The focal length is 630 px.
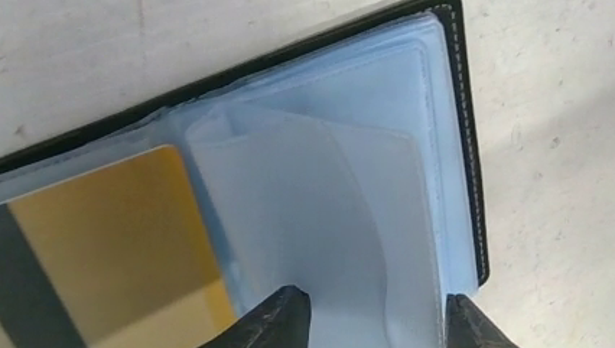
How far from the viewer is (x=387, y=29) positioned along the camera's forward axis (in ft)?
0.528

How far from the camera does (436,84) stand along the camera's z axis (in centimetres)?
17.2

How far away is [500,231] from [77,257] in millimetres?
142

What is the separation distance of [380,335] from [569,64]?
11.5cm

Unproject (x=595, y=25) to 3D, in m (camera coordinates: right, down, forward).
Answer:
(0.097, -0.050, 0.203)

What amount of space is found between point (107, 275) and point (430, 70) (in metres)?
0.096

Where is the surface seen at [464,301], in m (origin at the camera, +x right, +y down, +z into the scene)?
(0.033, 0.027, 0.128)

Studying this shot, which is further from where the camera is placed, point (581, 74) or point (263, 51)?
point (581, 74)

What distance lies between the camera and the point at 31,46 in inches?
5.29

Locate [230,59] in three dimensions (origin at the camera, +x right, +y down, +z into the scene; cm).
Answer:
(-1.7, -2.6, 15.3)

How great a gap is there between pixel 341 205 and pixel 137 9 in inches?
2.38

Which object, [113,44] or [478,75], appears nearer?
[113,44]

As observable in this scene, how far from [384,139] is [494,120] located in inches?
2.81

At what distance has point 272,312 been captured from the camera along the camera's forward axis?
12.4 centimetres

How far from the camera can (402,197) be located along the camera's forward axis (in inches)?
5.68

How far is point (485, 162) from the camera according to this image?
0.203 metres

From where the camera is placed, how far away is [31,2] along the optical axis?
0.432 feet

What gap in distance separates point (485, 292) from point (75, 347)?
0.145m

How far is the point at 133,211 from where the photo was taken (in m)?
0.146

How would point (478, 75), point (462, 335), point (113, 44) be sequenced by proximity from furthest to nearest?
point (478, 75) → point (113, 44) → point (462, 335)

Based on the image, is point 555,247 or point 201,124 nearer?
point 201,124

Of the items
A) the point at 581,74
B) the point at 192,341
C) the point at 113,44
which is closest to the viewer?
the point at 113,44

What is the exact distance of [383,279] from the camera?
152mm
